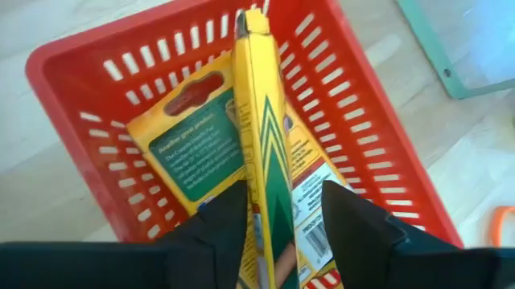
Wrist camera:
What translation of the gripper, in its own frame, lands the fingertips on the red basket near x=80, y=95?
7.5 centimetres left, 4.1 centimetres up and 0.2 centimetres back
